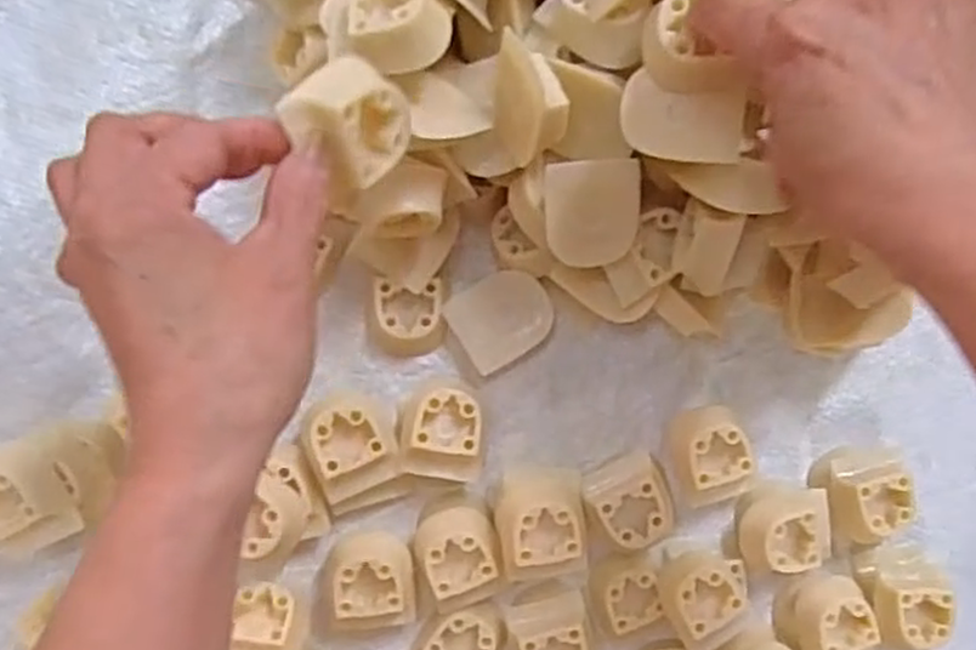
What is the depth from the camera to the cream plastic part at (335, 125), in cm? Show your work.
Edge pixels: (304, 77), (391, 171)
Actual size parallel to the image plane ≈ 4.3 cm
Size in pixels = √((391 - 304)² + (171 - 77)²) = 128 px
Focal length ≈ 870 px
Distance = focal length · actual size / size in pixels = 870 · 4.3 / 128 = 29.2 cm
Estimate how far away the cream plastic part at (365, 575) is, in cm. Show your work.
Edge pixels: (370, 531), (370, 631)
Actual size parallel to the image plane ≈ 4.7 cm
Size in pixels = 631 - 531 = 100 px
Distance = focal length · actual size / size in pixels = 870 · 4.7 / 100 = 40.9 cm
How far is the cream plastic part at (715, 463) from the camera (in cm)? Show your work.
Edge pixels: (695, 408), (723, 501)
Actual size parallel to the image plane ≈ 4.8 cm
Size in pixels = √((723 - 695)² + (501 - 408)²) = 97 px
Distance = focal length · actual size / size in pixels = 870 · 4.8 / 97 = 43.1 cm
